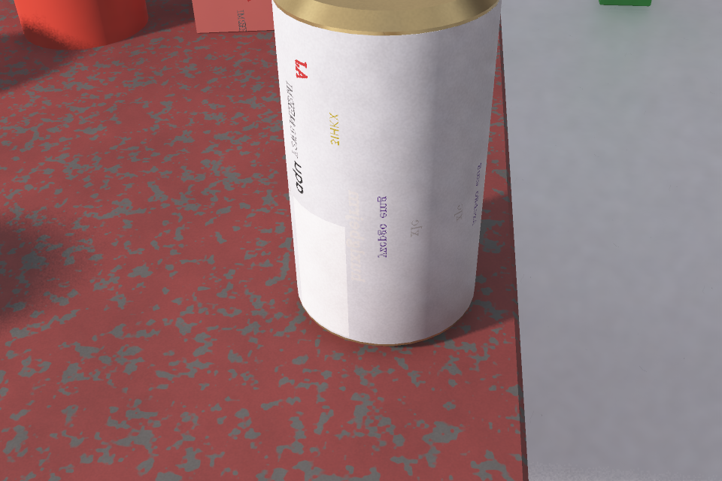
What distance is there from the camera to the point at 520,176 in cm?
171.7

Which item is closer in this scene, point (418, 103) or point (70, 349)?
point (418, 103)

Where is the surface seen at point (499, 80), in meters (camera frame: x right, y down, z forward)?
(0.075, -0.087, 0.434)

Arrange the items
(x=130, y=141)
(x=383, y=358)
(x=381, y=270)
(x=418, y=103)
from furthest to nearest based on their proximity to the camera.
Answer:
(x=130, y=141)
(x=383, y=358)
(x=381, y=270)
(x=418, y=103)

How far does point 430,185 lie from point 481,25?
1.88 inches

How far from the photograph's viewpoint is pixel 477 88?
226mm

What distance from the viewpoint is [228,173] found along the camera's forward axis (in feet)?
1.204

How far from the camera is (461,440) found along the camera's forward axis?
247 mm

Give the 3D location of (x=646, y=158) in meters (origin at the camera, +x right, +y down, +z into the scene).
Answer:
(0.631, -0.182, 1.766)

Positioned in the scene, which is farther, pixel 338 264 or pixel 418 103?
pixel 338 264

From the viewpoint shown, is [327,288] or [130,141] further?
[130,141]

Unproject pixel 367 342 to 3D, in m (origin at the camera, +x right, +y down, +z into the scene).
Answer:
(0.002, 0.035, 0.274)

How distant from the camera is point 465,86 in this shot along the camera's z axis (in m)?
0.221

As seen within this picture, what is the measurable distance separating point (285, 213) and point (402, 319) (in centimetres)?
9.6

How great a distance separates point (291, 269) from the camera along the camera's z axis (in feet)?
1.027

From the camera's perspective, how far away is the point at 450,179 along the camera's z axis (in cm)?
23.8

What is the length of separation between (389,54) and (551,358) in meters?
1.161

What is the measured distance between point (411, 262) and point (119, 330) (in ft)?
0.368

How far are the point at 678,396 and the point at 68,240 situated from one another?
1119mm

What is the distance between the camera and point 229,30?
488 millimetres

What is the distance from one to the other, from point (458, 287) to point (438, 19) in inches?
3.90

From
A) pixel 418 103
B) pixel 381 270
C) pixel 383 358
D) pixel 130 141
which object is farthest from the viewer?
pixel 130 141

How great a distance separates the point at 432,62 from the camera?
21.1 centimetres
